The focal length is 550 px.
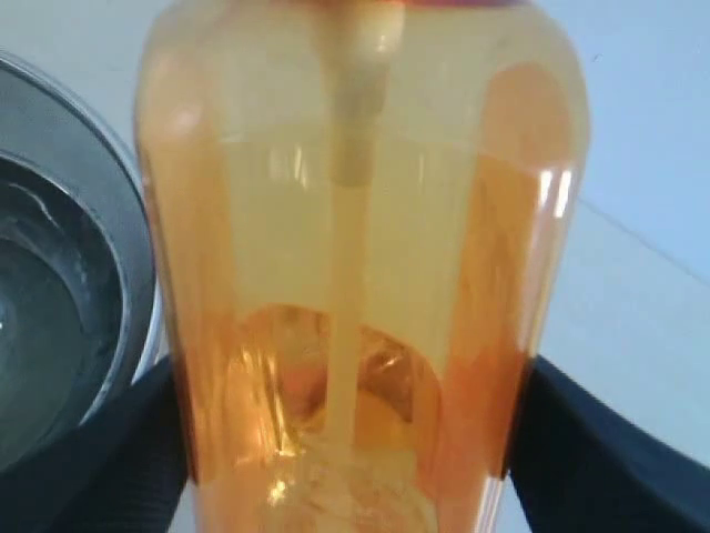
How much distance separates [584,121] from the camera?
405mm

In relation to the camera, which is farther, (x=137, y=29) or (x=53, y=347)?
(x=137, y=29)

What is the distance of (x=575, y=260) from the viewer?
42.3 cm

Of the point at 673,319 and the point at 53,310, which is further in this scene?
the point at 673,319

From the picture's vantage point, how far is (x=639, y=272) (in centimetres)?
44.5

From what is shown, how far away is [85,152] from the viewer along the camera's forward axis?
0.224 metres

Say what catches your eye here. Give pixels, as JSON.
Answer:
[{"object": "translucent bottle", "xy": [356, 222]}]

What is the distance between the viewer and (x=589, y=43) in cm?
36.5

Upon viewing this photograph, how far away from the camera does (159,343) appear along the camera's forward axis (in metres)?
0.203

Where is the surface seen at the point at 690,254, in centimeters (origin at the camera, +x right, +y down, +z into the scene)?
(27.6, 1.0, 45.2)

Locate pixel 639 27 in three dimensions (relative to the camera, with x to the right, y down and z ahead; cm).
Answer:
(17.9, -13.5, 34.5)

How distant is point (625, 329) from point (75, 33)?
424 mm

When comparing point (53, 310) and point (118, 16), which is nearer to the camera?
point (53, 310)

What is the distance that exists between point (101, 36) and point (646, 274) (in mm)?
437

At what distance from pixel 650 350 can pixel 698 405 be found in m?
0.049

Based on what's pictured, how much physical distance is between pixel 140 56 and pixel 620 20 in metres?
0.305

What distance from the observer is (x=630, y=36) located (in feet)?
1.152

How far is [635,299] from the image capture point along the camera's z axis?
427mm
